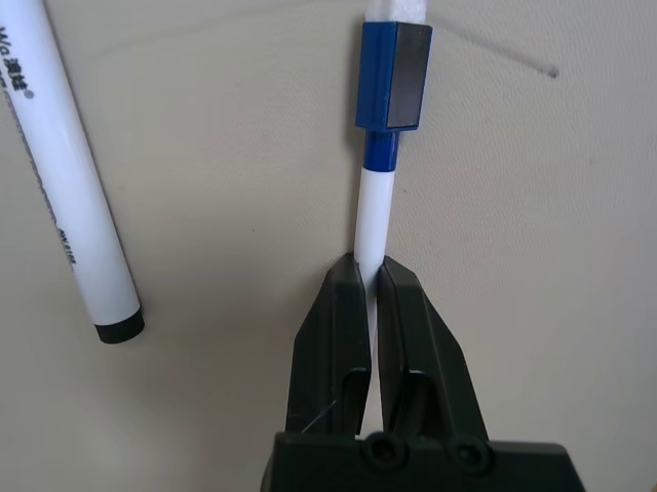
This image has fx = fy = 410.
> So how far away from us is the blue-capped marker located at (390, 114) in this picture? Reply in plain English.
The depth is 95 millimetres.
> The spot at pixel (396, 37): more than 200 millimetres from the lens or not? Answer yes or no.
no
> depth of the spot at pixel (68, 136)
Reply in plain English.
The spot at pixel (68, 136) sits about 102 millimetres away.
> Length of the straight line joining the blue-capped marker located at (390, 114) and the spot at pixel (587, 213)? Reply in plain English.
It comes to 75 millimetres.
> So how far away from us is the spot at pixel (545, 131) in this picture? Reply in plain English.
The spot at pixel (545, 131) sits about 114 millimetres away.
